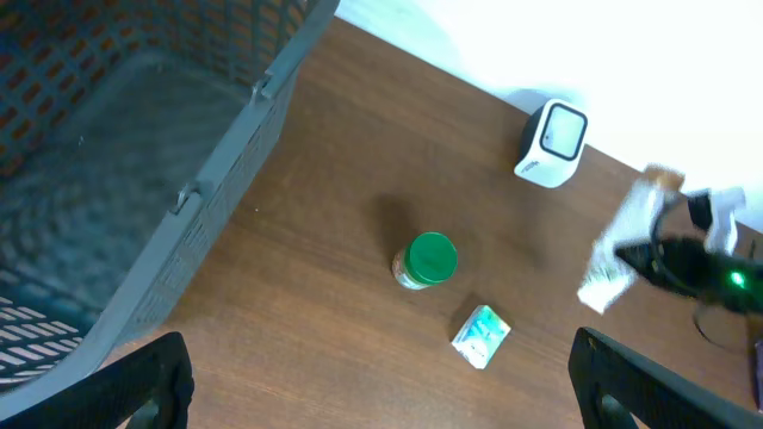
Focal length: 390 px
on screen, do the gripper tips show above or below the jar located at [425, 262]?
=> below
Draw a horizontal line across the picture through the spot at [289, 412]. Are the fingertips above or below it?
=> above
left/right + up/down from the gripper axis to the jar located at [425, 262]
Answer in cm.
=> 5.3 right and 20.2 down
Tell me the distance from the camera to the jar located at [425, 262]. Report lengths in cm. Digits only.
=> 50.0
